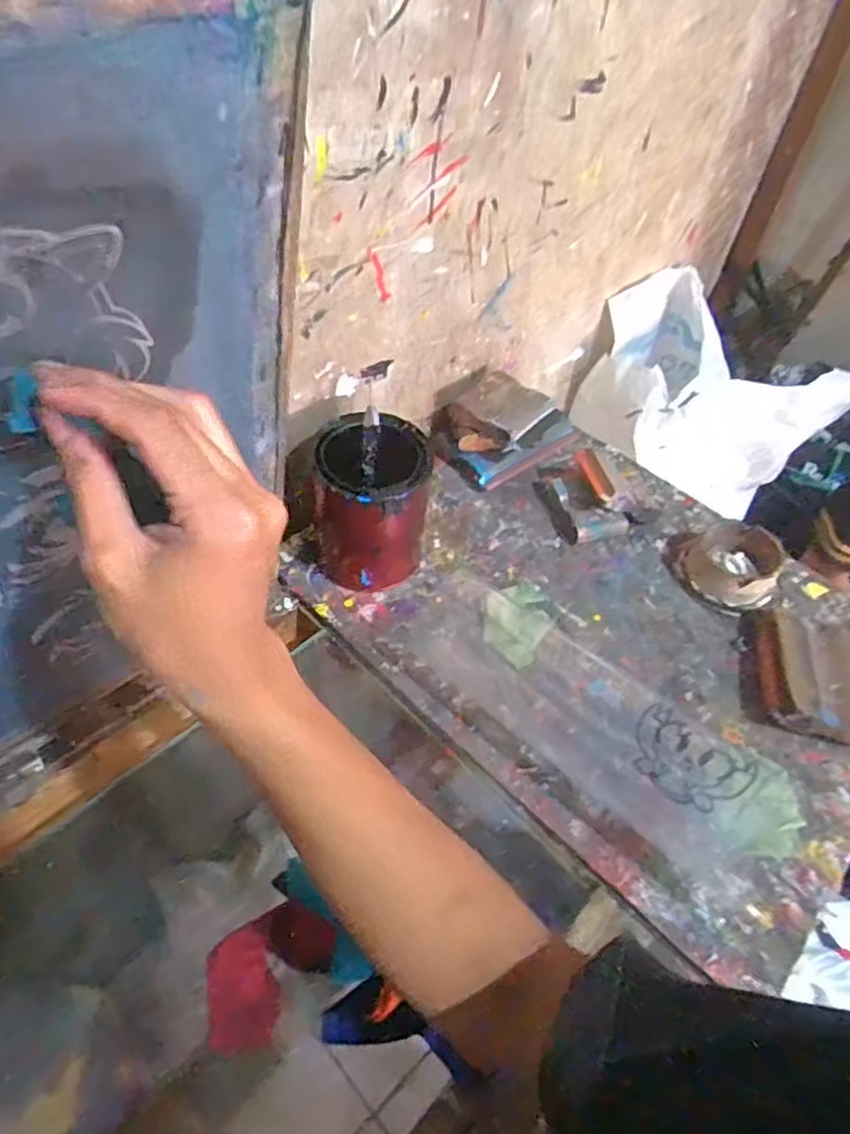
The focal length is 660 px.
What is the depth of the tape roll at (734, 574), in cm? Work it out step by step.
Edges: (663, 560), (790, 560)
Real size ≈ 13.2 cm
Apparent size = 790 − 663 = 127 px
Distance from the camera = focal length × real size / apparent size = 660 × 13.2 / 127 = 68.6 cm
